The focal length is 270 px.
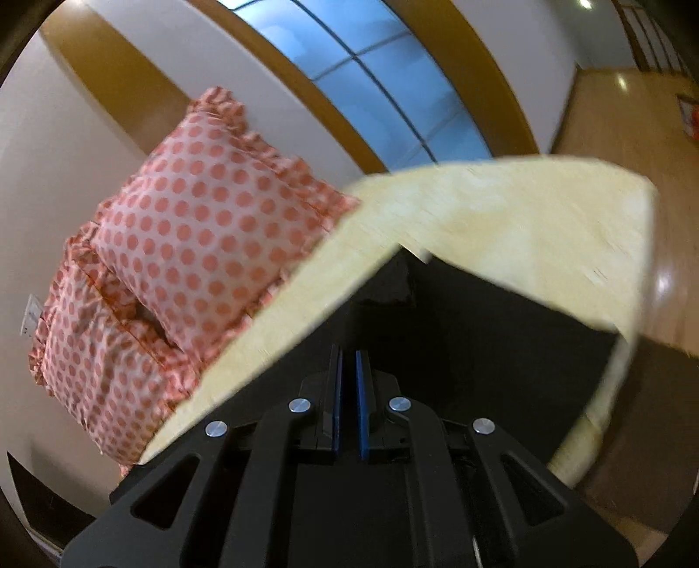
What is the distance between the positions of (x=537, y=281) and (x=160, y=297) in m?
0.51

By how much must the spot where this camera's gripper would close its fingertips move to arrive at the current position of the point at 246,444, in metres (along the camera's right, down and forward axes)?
(-0.031, 0.010, -0.064)

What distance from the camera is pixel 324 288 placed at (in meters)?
0.33

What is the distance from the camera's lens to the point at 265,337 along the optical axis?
34.4cm

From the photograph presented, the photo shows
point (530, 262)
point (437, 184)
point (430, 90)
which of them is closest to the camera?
point (530, 262)

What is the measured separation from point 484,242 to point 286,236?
0.31 m

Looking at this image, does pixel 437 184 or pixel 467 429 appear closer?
pixel 467 429

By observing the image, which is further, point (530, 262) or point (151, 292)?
point (151, 292)

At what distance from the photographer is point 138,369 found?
40.4cm

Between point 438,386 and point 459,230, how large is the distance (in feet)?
0.49

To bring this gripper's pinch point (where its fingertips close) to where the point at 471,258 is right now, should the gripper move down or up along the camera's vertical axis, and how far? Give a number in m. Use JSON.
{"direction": "up", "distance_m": 0.057}

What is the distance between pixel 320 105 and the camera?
1.849ft

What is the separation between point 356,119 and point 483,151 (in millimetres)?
794

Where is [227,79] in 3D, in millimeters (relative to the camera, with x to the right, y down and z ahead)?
(-283, -478, 445)

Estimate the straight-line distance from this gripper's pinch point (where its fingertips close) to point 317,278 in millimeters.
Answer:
236

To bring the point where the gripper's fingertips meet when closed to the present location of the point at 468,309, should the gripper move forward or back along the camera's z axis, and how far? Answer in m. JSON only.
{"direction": "forward", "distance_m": 0.039}

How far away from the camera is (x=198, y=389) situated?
0.39 meters

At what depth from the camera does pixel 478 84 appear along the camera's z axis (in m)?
0.91

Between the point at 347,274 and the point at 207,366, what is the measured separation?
0.31 m

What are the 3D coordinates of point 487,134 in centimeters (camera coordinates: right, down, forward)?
(72.6, -78.6, 112.4)

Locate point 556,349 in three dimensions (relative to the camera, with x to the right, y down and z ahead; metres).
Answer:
(0.111, 0.035, 0.110)

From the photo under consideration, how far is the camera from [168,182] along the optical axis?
36.2cm

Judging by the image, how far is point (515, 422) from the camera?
101 mm

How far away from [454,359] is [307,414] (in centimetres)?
10.5

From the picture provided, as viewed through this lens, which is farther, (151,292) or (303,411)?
(151,292)

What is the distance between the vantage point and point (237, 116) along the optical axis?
45.2cm

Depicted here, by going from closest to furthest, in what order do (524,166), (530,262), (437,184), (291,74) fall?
(530,262), (524,166), (437,184), (291,74)
